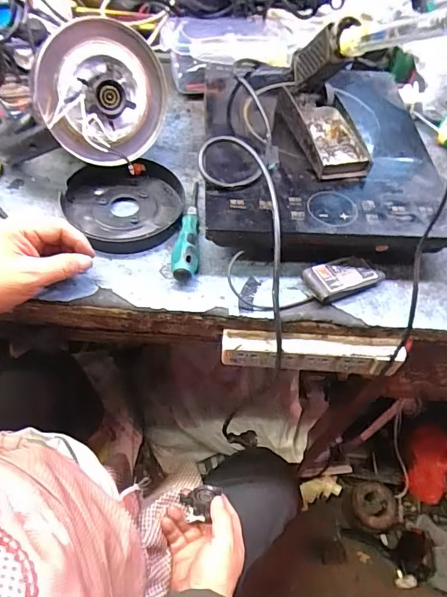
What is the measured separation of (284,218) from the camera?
53.0 cm

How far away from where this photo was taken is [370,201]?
0.55 metres

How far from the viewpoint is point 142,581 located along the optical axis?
438 millimetres

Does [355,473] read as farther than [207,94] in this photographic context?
Yes

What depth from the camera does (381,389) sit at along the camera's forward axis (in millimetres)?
691

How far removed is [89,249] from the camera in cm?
48.4

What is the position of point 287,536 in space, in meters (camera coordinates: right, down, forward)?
(0.163, 0.608, 1.120)

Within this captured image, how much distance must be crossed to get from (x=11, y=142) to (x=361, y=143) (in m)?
0.45

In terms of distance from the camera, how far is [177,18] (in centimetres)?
76.9

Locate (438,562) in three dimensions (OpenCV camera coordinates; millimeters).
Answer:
(515, 634, 1058)

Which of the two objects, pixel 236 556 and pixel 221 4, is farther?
pixel 221 4

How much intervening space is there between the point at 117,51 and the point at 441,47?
0.49 m

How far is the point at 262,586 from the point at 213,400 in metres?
0.48

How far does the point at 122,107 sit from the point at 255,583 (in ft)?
3.50

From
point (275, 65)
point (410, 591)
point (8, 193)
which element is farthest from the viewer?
point (410, 591)

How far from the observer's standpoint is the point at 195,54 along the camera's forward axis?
71.3 cm

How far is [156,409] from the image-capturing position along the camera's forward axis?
108.4 centimetres

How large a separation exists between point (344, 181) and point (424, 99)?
13.34 inches

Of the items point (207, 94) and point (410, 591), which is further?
point (410, 591)

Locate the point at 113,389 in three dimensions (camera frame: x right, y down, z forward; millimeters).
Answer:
(-292, 242, 1165)

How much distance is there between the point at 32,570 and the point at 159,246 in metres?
0.38

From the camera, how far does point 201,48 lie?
707 millimetres

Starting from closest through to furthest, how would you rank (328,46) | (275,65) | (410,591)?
(328,46), (275,65), (410,591)
